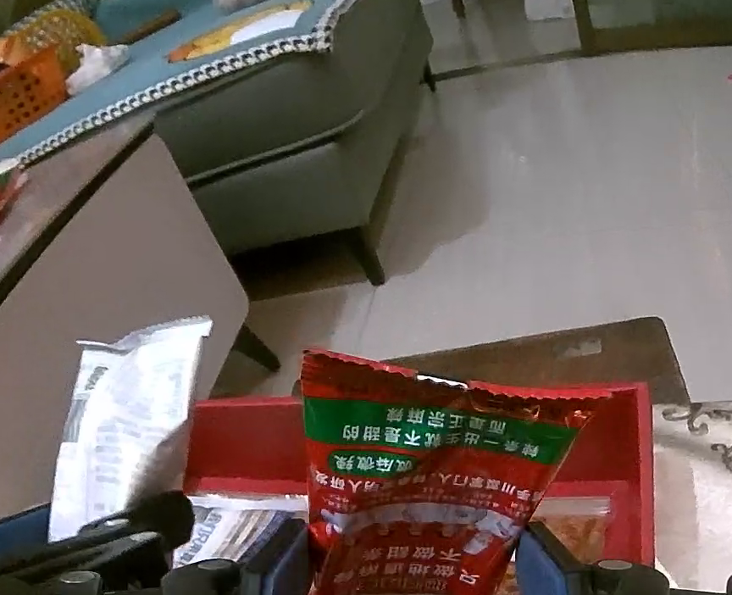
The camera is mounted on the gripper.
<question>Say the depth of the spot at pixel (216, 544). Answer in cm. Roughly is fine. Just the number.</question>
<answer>29</answer>
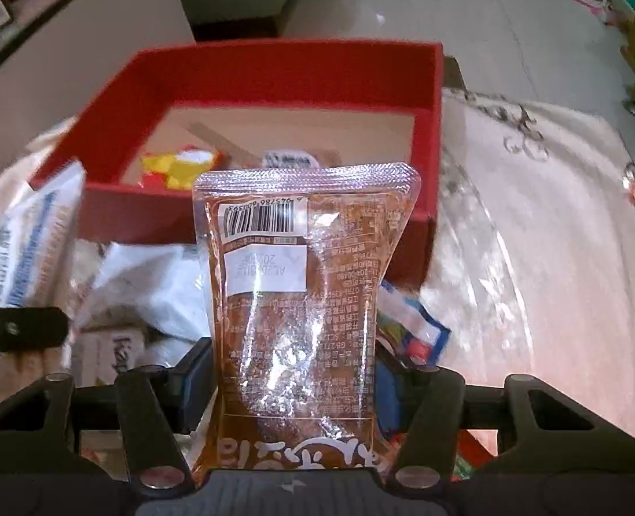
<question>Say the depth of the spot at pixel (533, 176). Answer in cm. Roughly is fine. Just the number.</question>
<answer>30</answer>
